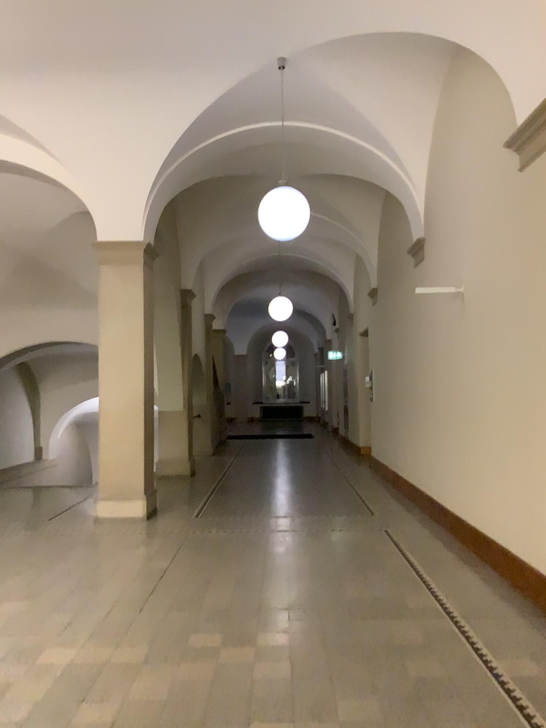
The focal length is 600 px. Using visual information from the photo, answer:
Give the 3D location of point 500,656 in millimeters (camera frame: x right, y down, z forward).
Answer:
(1255, 1651, 3311)

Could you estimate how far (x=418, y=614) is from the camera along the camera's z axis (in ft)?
12.8

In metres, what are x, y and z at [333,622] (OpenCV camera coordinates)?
(0.38, 1.67, 3.78)

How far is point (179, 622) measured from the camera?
3.79 m

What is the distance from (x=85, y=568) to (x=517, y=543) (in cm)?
346

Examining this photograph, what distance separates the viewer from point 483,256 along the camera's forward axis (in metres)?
4.98

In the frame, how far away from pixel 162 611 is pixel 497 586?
2.45m

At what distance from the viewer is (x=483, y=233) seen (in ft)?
16.3

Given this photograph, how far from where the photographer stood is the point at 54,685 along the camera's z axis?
3.02 m

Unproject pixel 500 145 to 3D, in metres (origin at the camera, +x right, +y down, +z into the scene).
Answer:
(1.75, -1.62, 4.62)

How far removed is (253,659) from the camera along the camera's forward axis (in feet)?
10.8

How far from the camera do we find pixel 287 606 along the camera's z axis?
4.06 m

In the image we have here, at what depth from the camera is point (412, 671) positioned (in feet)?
10.3

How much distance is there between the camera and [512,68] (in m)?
4.11
